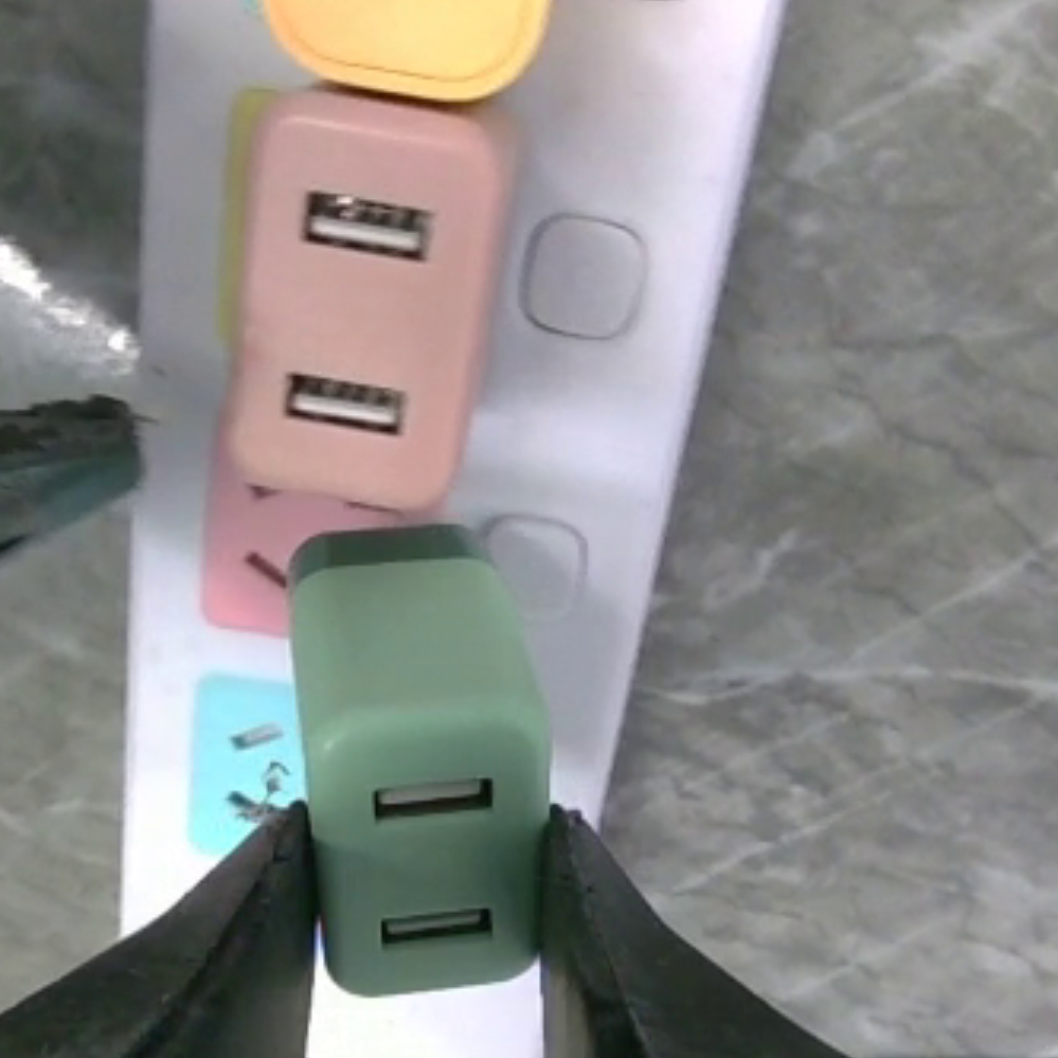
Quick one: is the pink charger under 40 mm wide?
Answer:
Yes
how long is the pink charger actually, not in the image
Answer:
39 mm
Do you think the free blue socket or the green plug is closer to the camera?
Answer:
The green plug
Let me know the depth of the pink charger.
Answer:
127 mm
